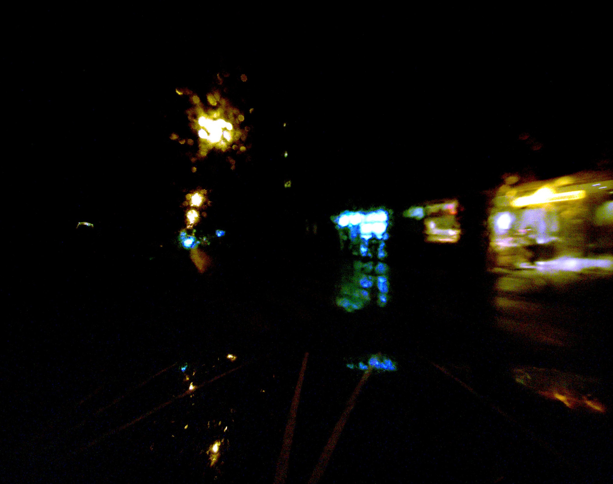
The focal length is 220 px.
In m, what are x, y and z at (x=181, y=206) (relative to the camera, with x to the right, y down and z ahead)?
(-6.01, -1.77, 10.21)

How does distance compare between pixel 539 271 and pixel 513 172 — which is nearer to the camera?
pixel 513 172

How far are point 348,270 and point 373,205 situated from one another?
4.82m

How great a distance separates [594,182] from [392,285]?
5.87 meters

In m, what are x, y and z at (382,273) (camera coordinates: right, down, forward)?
(3.44, 1.33, 9.87)

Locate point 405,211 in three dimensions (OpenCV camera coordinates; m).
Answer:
(5.08, -1.70, 11.24)

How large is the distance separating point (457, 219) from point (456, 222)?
0.64 ft

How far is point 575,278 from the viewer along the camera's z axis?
675 centimetres

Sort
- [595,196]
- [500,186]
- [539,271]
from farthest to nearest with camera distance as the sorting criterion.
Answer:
[595,196]
[539,271]
[500,186]

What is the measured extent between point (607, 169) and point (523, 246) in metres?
3.38

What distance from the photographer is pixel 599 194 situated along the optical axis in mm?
10929

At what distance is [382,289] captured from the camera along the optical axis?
6.83 meters

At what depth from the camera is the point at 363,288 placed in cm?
703

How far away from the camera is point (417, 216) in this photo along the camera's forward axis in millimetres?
12595

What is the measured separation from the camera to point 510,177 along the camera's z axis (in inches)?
300

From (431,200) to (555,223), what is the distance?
13163mm

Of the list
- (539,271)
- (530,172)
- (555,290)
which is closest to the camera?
(555,290)

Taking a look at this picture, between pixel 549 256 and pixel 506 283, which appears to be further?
pixel 549 256

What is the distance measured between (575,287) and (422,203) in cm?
512

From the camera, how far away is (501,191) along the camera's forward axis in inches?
274

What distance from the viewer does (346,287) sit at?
23.7ft

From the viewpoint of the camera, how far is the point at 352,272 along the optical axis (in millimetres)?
10107

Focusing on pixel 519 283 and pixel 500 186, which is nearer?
pixel 519 283
